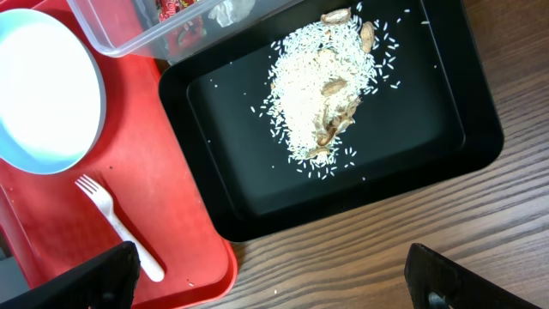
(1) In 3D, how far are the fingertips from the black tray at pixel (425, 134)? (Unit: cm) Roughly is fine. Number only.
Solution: 24
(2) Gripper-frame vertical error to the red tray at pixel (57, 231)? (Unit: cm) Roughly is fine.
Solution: 17 down
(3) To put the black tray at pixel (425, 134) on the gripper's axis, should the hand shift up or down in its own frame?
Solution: down
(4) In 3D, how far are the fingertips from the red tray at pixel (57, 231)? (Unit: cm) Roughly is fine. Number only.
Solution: 40
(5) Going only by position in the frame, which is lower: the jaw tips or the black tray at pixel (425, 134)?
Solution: the jaw tips
